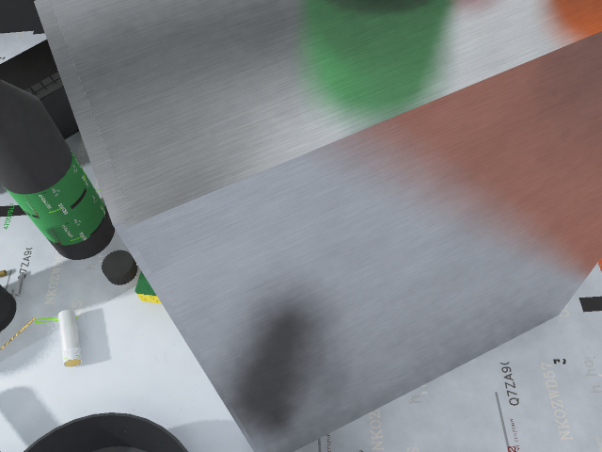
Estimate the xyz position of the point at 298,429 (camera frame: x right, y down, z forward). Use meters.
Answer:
(-0.002, 0.206, 0.586)

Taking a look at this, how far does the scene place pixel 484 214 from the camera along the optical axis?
0.380 metres

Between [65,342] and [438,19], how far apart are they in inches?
24.03

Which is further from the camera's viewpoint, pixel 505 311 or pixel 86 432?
pixel 86 432

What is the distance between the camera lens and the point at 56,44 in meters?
0.297

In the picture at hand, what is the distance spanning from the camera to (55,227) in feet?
2.414

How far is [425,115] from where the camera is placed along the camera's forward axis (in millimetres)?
265

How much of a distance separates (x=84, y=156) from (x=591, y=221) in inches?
28.62

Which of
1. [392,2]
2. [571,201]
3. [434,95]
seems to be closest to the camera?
[434,95]

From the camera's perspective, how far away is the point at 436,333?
542 millimetres

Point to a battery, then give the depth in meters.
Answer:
[70, 338], 0.718 meters

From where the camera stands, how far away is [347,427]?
65.9 centimetres

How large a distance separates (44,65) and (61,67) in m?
0.823

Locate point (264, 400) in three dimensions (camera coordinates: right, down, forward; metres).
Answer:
(-0.029, 0.142, 0.470)

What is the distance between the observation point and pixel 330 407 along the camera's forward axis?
0.574 m

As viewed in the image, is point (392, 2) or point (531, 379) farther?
point (531, 379)

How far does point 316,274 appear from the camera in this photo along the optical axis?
339 millimetres

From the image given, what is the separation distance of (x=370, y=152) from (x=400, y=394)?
46.2 cm

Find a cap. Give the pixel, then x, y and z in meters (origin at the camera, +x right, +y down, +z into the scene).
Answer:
(119, 267), at (-0.240, 0.056, 0.769)
